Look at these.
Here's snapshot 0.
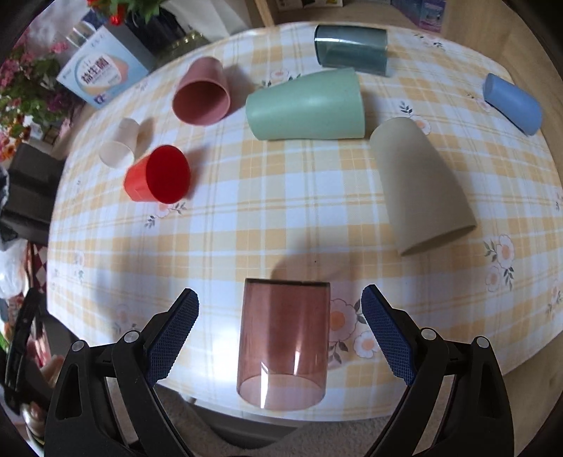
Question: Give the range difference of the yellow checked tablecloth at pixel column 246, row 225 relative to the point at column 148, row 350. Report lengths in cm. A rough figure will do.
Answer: Relative to the point at column 148, row 350, the yellow checked tablecloth at pixel column 246, row 225 is further back by 15 cm.

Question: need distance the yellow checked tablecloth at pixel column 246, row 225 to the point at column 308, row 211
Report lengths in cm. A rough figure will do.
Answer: The distance of the yellow checked tablecloth at pixel column 246, row 225 from the point at column 308, row 211 is about 6 cm.

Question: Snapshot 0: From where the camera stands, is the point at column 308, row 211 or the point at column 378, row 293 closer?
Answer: Of the two, the point at column 308, row 211 and the point at column 378, row 293, the one nearest the camera is the point at column 378, row 293.

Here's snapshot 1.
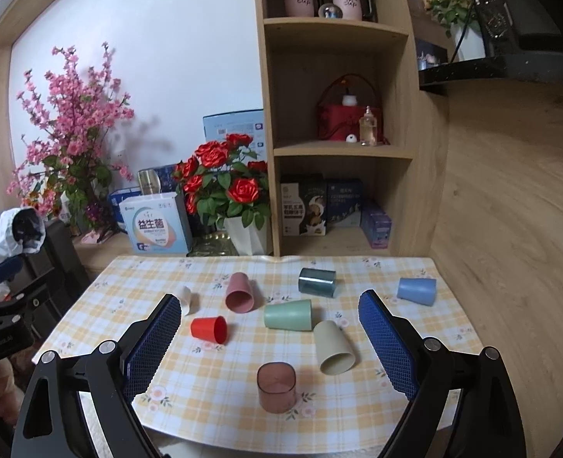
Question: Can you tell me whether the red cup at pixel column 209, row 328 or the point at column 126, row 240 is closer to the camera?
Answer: Measured from the camera, the closer of the red cup at pixel column 209, row 328 and the point at column 126, row 240 is the red cup at pixel column 209, row 328.

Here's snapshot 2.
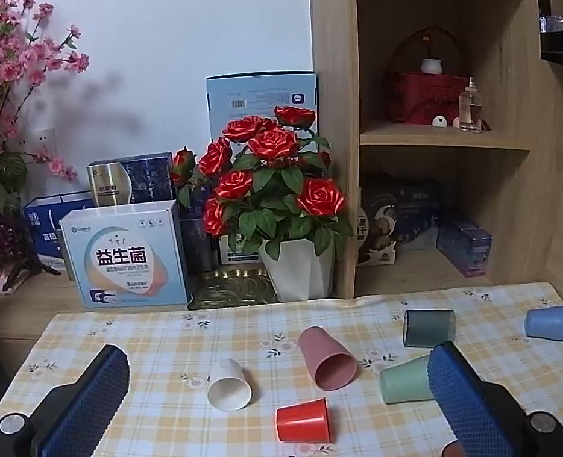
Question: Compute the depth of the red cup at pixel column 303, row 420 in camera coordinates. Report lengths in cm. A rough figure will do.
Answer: The red cup at pixel column 303, row 420 lies at roughly 43 cm from the camera.

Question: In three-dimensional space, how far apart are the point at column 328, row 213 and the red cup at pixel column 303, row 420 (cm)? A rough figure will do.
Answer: The point at column 328, row 213 and the red cup at pixel column 303, row 420 sit about 33 cm from each other.

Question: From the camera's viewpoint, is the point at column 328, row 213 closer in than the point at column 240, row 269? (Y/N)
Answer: Y

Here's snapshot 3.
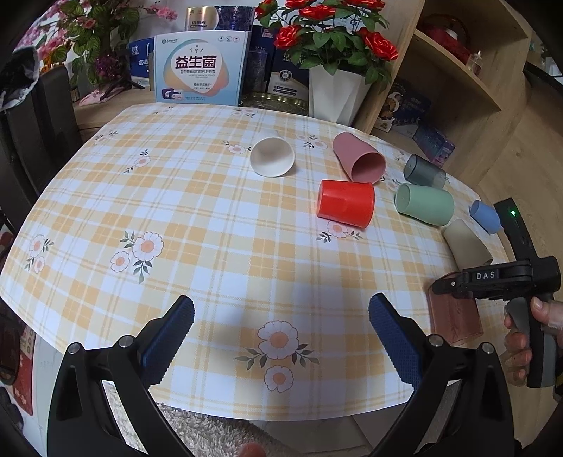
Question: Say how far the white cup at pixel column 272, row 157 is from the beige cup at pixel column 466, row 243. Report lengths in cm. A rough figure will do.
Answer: The segment joining the white cup at pixel column 272, row 157 and the beige cup at pixel column 466, row 243 has a length of 37 cm.

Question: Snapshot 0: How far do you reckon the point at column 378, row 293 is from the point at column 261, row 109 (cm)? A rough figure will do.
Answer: From the point at column 378, row 293 to the point at column 261, row 109 it is 18 cm.

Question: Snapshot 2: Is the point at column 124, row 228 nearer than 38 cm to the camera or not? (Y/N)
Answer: N

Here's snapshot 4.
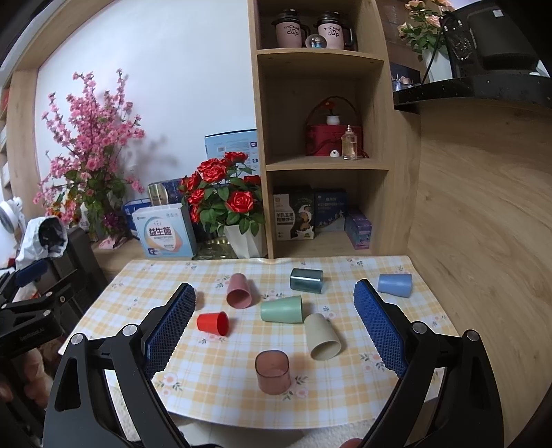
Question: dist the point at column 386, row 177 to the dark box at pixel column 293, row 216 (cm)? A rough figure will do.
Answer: The real-world distance between the point at column 386, row 177 and the dark box at pixel column 293, row 216 is approximately 43 cm.

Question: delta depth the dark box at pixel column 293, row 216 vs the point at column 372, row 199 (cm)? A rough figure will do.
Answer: Compared with the point at column 372, row 199, the dark box at pixel column 293, row 216 is farther from the lens by 14 cm.

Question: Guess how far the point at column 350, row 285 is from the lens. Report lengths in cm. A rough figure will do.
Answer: The depth of the point at column 350, row 285 is 64 cm.

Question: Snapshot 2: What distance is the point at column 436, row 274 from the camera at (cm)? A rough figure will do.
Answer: The point at column 436, row 274 has a depth from the camera of 93 cm.

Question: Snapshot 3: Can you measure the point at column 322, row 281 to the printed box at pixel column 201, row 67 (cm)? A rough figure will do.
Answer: A straight line from the point at column 322, row 281 to the printed box at pixel column 201, row 67 would be 61 cm long.

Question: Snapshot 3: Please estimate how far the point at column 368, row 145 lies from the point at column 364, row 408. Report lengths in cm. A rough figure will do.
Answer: The distance separating the point at column 368, row 145 and the point at column 364, row 408 is roughly 39 cm.

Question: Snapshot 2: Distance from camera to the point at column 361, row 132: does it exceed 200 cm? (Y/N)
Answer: N

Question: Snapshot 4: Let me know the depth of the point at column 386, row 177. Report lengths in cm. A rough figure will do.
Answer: The point at column 386, row 177 sits 65 cm from the camera.

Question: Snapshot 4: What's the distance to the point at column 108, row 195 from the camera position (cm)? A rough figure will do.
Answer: Measured from the camera, the point at column 108, row 195 is 104 cm away.

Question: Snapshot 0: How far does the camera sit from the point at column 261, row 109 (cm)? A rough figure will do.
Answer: Relative to the camera, the point at column 261, row 109 sits at a depth of 18 cm.

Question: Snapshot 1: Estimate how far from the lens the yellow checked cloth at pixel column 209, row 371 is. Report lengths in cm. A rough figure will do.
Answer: The yellow checked cloth at pixel column 209, row 371 sits 42 cm from the camera.

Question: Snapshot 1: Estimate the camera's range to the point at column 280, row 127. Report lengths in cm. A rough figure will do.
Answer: The point at column 280, row 127 appears at a camera distance of 91 cm.

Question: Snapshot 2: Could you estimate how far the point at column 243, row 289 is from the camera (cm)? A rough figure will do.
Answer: In camera coordinates, the point at column 243, row 289 has a depth of 90 cm.

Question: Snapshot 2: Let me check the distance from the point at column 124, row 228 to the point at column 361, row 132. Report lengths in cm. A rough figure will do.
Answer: In the real scene, the point at column 124, row 228 and the point at column 361, row 132 are separated by 53 cm, point to point.

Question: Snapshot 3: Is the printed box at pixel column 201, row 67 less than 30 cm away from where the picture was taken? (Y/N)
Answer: N

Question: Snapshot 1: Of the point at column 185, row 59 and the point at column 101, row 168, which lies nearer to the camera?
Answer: Of the point at column 185, row 59 and the point at column 101, row 168, the one in front from the camera's view is the point at column 185, row 59.

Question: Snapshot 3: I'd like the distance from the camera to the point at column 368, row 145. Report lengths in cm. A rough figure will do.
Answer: Seen from the camera, the point at column 368, row 145 lies at a depth of 34 cm.

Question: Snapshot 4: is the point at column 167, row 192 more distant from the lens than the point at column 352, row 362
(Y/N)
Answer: Y

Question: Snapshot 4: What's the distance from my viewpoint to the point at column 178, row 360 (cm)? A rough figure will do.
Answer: The depth at the point at column 178, row 360 is 42 cm.

